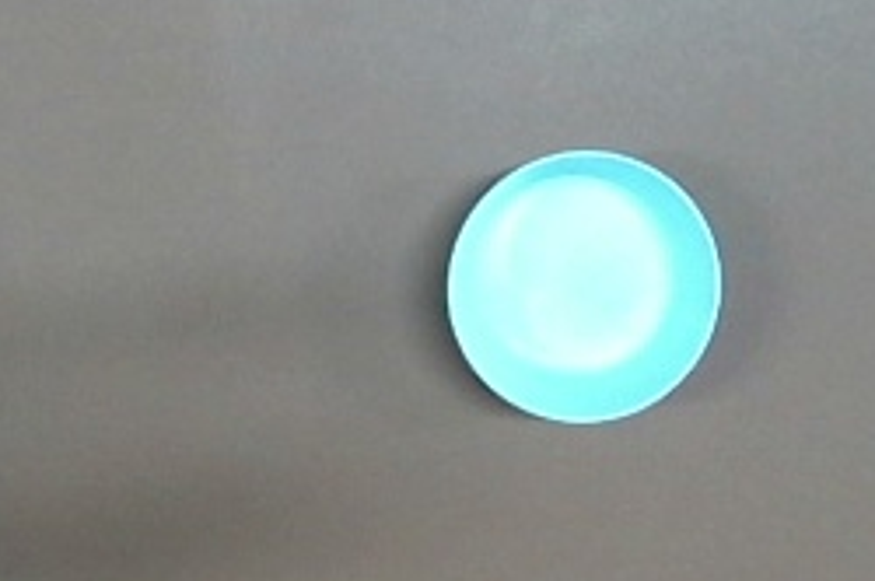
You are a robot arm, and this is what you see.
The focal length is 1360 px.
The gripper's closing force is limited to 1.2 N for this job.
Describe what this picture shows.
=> A round, light blue bowl, empty and seen from above, sits on a plain grey surface.
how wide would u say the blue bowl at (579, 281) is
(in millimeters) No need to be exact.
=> about 123 millimetres
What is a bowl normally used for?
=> Holding food
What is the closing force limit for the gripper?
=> The closing force limit is 1.2 N.
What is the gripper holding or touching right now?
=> No gripper is visible in the photo, and nothing is seen being held or touched.
